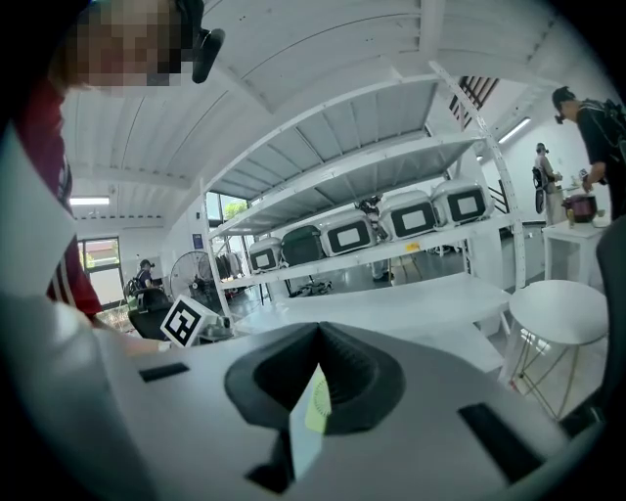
> If I'm looking through this camera, how far away is the point at [393, 203], in cm?
73.4
> Need to know how much deeper the point at [314, 309] is than the point at [390, 228]. (Unit: cm)
36.2
> Is the point at [425, 257] less than 140cm away from where the picture was taken? Answer yes or no.
No
> Depth check: which is nearer the camera, the point at [422, 262] or the point at [238, 206]?
point at [422, 262]
